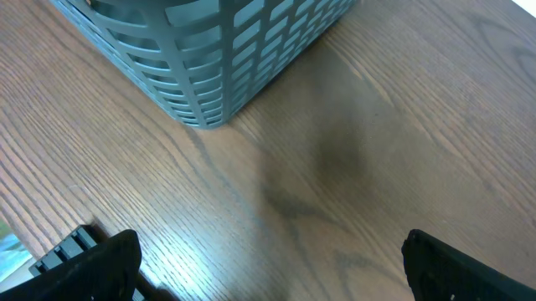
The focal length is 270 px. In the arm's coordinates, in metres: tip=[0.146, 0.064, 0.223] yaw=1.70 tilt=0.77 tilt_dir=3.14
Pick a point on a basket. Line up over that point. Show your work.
Basket: pixel (199, 50)
Where the gripper would land: (242, 239)
Gap right in the picture ≈ -0.037 m
Gap up in the picture ≈ 0.107 m
Picture right, in the arm's axes = (cos(yaw), sin(yaw)) = (cos(1.70), sin(1.70)) = (-0.129, 0.992)
Picture up, in the arm's axes = (-sin(yaw), cos(yaw)) = (-0.992, -0.129)
Move = gap right × picture right + gap up × picture up = -0.037 × (-0.129, 0.992) + 0.107 × (-0.992, -0.129) = (-0.101, -0.051) m
Target = tip + move = (0.146, 0.064) + (-0.101, -0.051) = (0.045, 0.013) m
Length of the move = √((-0.101)² + (-0.051)²) = 0.113 m
Already lined up (within 0.02 m)? 0.113 ≥ 0.02, so no
